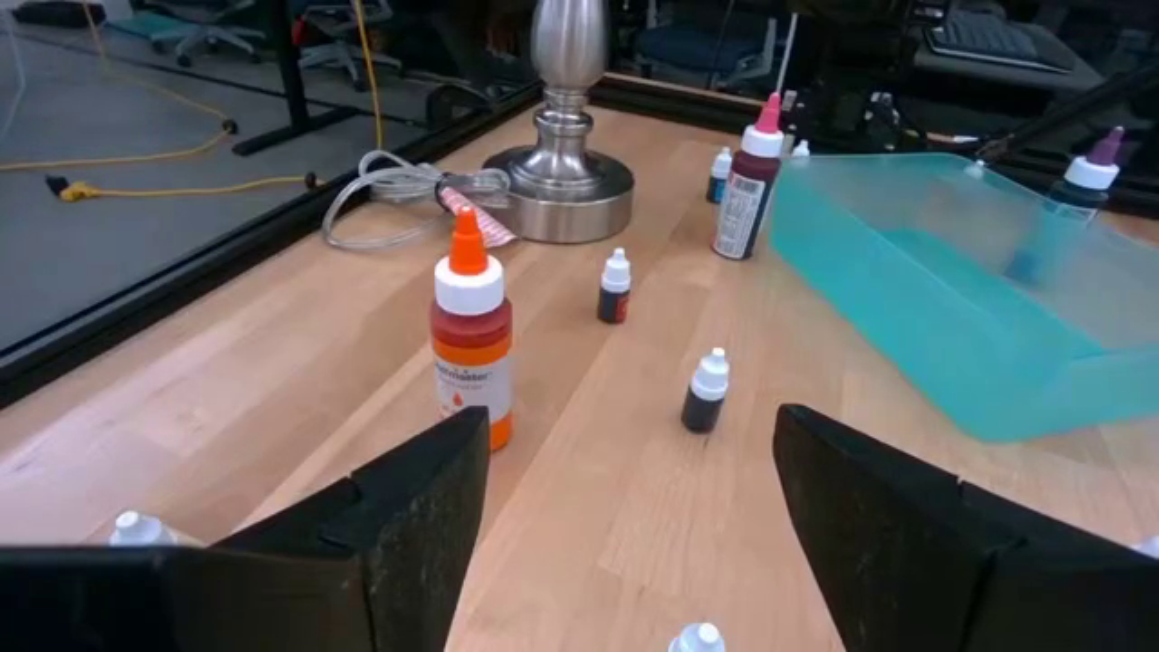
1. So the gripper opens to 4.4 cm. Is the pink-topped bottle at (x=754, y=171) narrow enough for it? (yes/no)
Yes
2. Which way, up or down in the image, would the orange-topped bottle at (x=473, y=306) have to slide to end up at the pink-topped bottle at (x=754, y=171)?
Up
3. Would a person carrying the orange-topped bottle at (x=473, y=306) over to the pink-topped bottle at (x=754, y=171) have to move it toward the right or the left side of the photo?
Right
